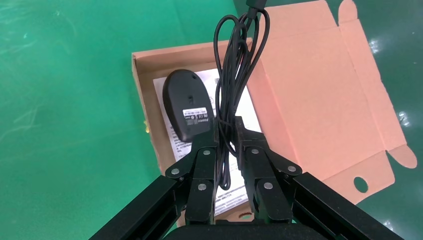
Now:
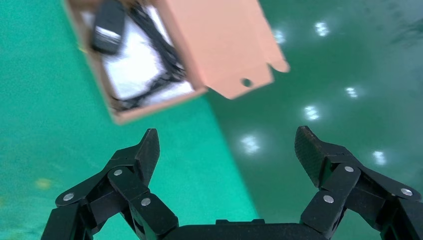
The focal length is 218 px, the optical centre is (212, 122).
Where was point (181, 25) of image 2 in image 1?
[279, 103]
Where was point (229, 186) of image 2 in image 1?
out of view
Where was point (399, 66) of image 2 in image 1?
out of view
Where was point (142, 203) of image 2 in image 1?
on the gripper
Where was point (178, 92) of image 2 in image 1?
hidden
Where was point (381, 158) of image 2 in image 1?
out of view
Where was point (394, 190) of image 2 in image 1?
on the gripper
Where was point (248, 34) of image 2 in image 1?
[361, 111]
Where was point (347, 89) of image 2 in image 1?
out of view
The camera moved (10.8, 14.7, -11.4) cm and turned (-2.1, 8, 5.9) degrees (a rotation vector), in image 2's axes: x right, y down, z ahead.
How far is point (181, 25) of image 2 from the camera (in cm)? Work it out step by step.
Same point in image 1: (279, 103)
Lens distortion: small
Without the rotation = (279, 103) rotated by (2.1, -8, -5.9) degrees = (244, 91)
Disparity in y = 91 - 25 = 66 px
Pixels from centre = 91 - 122 = -31 px
Depth = (focal length × move down - pixels from centre × move ahead) / disparity = (218 × 14.7 - (-31) × (-11.4)) / 66 = (3204.6 - 353.4) / 66 = 2851.2 / 66 = 43.2 cm
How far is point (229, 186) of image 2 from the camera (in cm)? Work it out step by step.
Same point in image 1: out of view, so can't triangulate
Depth ≈ 45.8 cm
